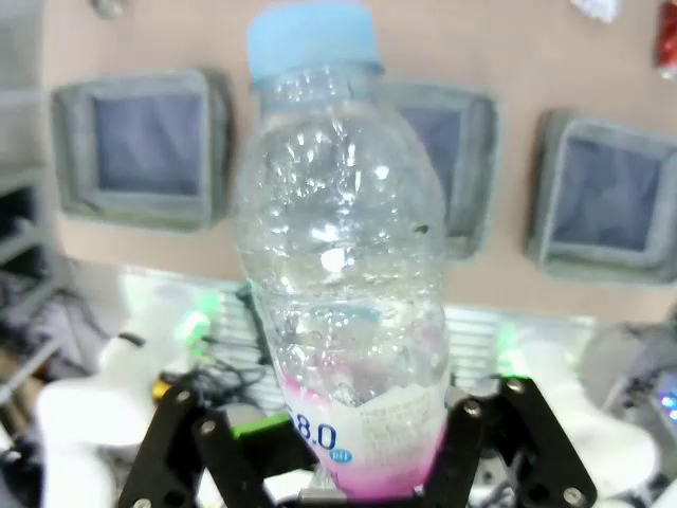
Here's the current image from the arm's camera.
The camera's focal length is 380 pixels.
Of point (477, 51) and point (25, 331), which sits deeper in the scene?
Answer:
point (25, 331)
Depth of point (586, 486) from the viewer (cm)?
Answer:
6.7
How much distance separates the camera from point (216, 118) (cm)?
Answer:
45.2
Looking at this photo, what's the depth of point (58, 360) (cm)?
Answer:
207.7
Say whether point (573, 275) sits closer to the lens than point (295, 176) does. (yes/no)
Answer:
No.
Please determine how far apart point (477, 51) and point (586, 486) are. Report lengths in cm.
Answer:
51.0
